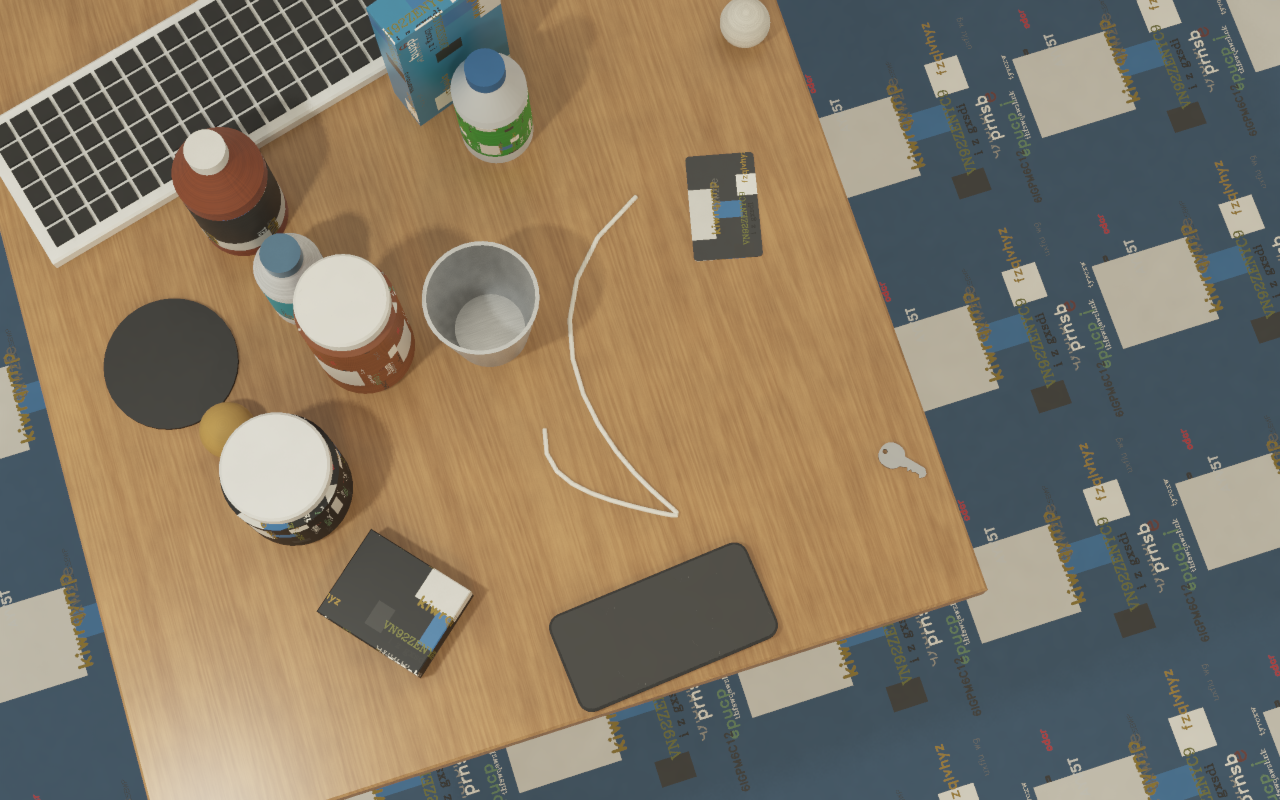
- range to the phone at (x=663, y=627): 1.5 m
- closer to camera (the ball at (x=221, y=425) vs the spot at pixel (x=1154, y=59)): The ball at (x=221, y=425)
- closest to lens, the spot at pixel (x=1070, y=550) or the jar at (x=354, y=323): The jar at (x=354, y=323)
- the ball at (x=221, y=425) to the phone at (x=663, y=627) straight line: 0.4 m
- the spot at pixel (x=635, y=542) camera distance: 1.5 m
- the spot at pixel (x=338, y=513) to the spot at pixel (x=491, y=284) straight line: 0.2 m
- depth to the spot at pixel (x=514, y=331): 1.6 m
